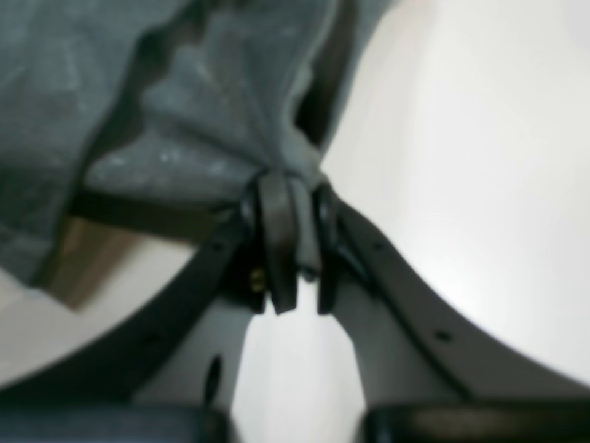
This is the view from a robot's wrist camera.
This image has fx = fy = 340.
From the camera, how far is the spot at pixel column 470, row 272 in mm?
The depth is 153 mm.
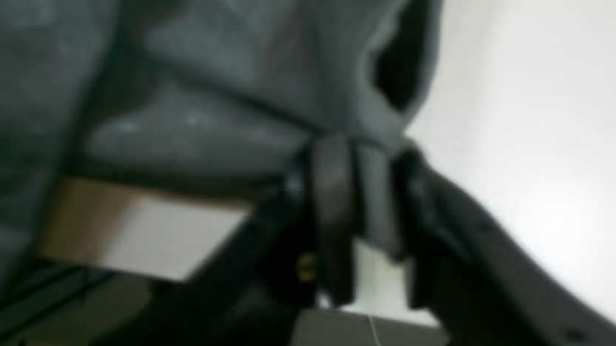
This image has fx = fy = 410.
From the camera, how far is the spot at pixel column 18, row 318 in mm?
The depth is 373 mm.
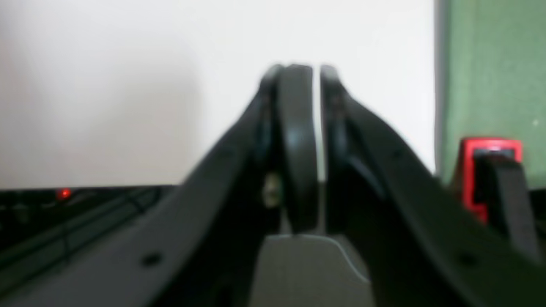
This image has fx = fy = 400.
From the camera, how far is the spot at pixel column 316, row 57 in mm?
The depth is 209 mm.
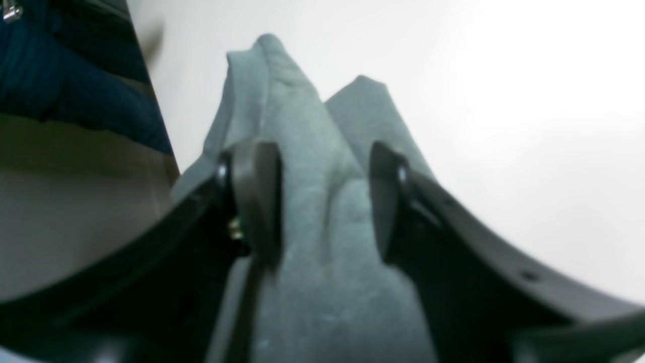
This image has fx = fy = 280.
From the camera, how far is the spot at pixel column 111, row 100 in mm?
The depth is 766 mm.
